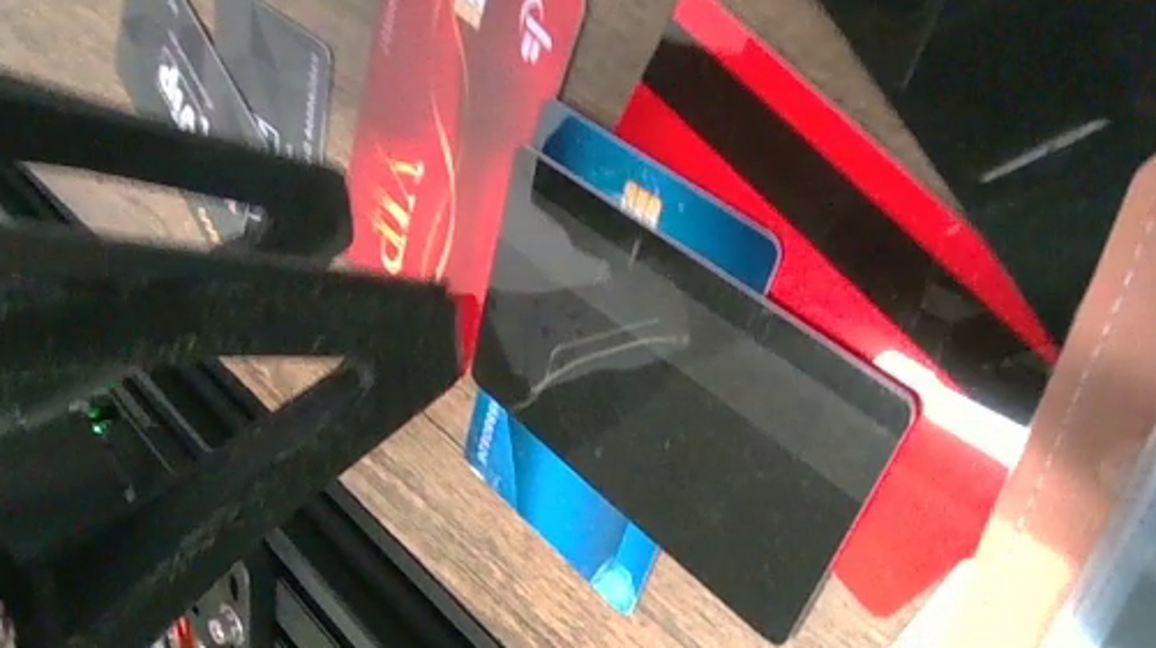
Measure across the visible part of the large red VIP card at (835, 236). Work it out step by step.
Physical span ≈ 8.2 cm
Opposite edges: (725, 11), (980, 531)
Span in pixels = √((980 − 725)² + (531 − 11)²) = 579 px
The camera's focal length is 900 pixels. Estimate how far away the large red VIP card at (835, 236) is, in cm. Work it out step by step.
Distance = focal length × physical span ÷ span in pixels = 900 × 8.2 ÷ 579 = 12.7 cm
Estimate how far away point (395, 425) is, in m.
0.12
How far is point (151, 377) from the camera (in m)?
0.34
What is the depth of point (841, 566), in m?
0.14
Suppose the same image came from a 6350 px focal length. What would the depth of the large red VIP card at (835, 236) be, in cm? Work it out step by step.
Distance = focal length × physical span ÷ span in pixels = 6350 × 8.2 ÷ 579 = 89.9 cm
